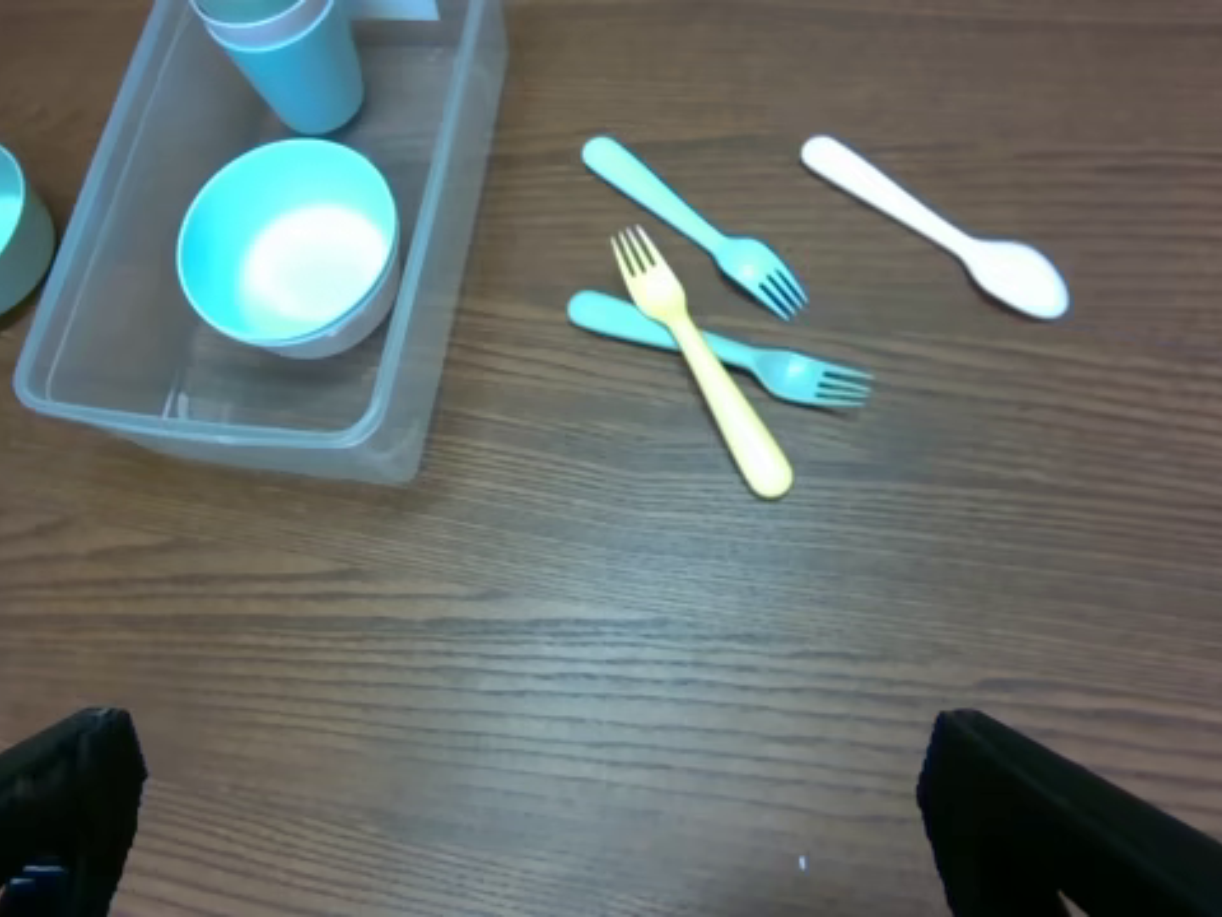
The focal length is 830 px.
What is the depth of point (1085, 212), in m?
0.424
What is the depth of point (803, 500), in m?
0.403
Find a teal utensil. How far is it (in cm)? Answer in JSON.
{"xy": [754, 266], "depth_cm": 43.4}
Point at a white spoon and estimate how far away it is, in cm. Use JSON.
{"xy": [1014, 271], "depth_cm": 41.0}
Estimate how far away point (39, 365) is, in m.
0.387
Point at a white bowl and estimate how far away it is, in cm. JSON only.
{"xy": [288, 230], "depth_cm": 48.2}
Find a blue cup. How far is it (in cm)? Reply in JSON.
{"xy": [296, 54], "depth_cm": 44.8}
